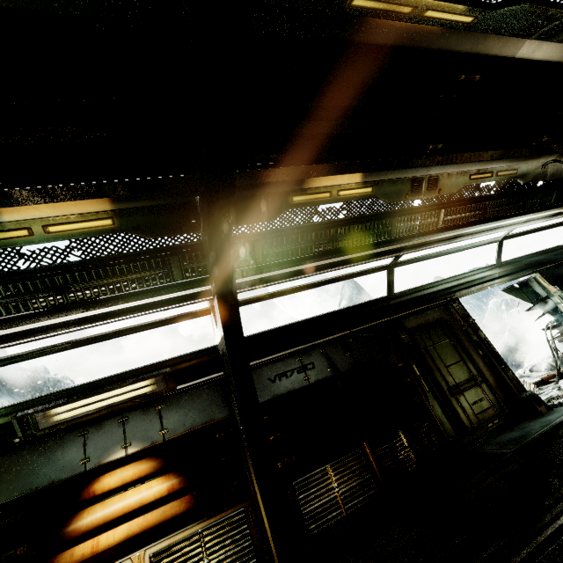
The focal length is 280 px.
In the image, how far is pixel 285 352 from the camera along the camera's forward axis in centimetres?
540

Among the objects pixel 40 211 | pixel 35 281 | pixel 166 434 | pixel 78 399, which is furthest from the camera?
pixel 166 434

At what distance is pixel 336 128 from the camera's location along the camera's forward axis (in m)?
3.58

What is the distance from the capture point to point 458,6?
246 cm

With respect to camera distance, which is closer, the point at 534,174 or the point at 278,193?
the point at 278,193

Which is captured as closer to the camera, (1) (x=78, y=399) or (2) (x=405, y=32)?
(2) (x=405, y=32)

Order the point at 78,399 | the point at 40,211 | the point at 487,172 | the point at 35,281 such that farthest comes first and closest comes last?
the point at 487,172, the point at 78,399, the point at 35,281, the point at 40,211

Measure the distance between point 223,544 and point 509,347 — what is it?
2236cm

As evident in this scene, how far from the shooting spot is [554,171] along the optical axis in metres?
6.12

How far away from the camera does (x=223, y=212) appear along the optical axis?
2859 mm

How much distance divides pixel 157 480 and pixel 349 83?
5836mm

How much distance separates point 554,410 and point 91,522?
801 centimetres

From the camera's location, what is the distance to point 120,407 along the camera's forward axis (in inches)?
170

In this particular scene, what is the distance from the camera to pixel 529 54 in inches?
132

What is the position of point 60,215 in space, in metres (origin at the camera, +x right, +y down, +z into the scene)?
(-2.31, -0.69, 2.94)

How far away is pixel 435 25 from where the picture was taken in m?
2.65

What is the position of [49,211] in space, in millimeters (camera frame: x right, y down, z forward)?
(-2358, -711, 2863)

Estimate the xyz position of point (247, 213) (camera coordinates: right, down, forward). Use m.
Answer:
(-0.45, -0.90, 3.73)

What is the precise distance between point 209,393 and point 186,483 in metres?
1.27

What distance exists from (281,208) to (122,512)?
15.6ft

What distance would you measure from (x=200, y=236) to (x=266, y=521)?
4071 millimetres

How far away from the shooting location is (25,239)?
2893 mm

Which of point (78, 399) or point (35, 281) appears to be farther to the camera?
point (78, 399)
